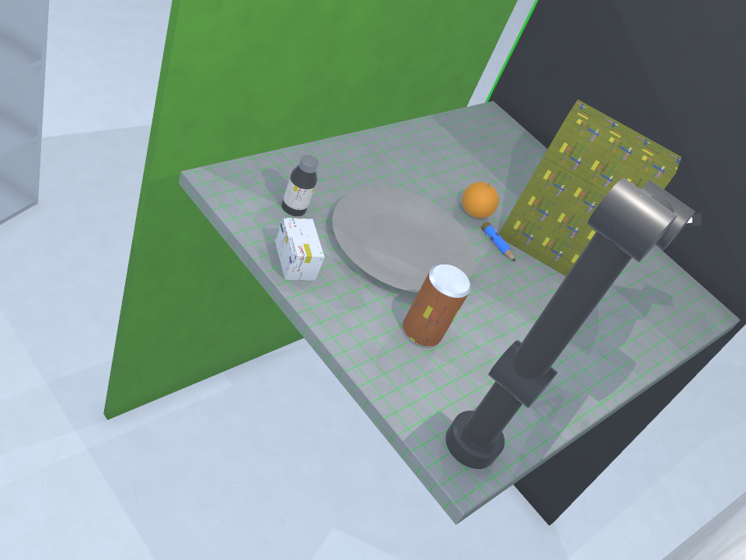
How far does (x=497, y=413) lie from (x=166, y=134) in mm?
727

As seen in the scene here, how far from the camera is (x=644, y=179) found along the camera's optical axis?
1323 millimetres

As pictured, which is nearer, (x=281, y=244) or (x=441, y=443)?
(x=441, y=443)

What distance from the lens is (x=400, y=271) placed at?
1344 millimetres

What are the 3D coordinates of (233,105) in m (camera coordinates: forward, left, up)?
(1.421, 0.243, 0.304)

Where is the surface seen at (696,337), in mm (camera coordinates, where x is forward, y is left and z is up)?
(1487, -591, -106)

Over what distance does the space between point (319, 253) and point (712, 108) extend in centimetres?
80.0

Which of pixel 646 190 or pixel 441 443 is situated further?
pixel 441 443

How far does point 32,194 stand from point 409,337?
58.42 inches

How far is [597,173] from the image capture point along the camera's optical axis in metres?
1.353

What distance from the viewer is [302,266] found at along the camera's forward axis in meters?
1.238

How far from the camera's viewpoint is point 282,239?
126.6cm

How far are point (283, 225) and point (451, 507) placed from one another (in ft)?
1.618

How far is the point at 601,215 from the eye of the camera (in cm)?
80.6

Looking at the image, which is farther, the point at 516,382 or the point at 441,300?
the point at 441,300

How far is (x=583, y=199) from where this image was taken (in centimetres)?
138.9

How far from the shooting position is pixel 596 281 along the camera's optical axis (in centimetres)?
85.9
